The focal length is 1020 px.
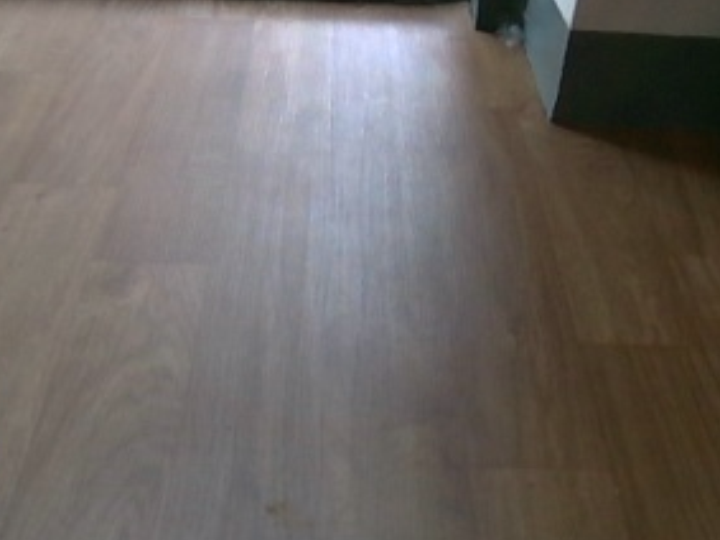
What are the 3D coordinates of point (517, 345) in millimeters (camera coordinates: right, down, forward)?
(126, 59, 839)

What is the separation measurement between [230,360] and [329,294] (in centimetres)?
11.6

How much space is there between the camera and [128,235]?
0.93 metres

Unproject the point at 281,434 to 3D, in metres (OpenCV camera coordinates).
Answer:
(-0.059, 0.118, 0.755)

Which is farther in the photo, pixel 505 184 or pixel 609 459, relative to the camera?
pixel 505 184

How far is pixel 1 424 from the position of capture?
0.74 m

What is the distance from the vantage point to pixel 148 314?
2.774ft

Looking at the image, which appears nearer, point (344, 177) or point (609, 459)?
point (609, 459)

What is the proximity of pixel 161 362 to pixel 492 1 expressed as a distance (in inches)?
29.13

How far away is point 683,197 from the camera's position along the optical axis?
3.378 ft

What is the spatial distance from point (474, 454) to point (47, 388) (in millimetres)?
324

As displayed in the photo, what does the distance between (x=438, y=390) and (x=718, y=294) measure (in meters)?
0.28

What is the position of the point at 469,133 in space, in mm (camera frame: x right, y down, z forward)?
(119, -151, 1121)

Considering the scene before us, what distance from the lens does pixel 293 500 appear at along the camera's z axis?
711 mm

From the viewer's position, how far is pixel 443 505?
71.7 cm

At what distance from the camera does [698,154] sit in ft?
3.61

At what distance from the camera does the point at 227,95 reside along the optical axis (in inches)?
46.33

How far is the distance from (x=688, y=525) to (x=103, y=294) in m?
0.49

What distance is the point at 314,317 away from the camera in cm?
85.4

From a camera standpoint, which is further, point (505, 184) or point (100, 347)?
point (505, 184)

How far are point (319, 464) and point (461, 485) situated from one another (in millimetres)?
100
